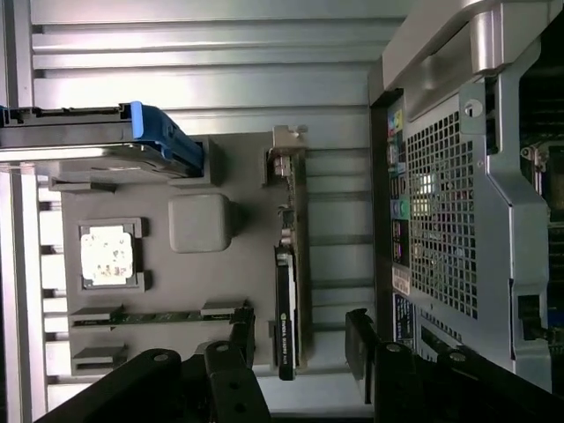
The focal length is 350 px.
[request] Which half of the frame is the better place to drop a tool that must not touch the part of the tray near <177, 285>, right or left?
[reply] right
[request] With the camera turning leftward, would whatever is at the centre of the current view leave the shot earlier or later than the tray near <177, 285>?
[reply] earlier
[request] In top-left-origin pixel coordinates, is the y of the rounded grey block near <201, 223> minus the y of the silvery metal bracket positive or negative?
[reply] positive
